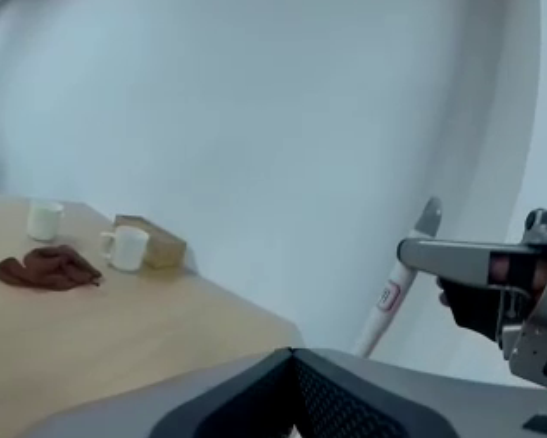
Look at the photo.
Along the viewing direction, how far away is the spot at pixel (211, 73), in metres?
0.858 metres
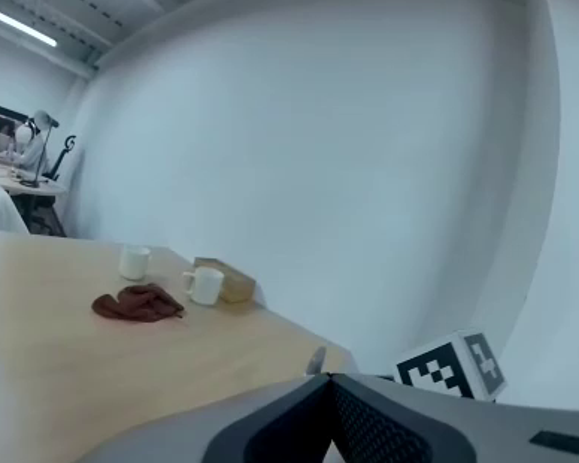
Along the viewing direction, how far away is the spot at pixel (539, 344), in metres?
0.248 metres
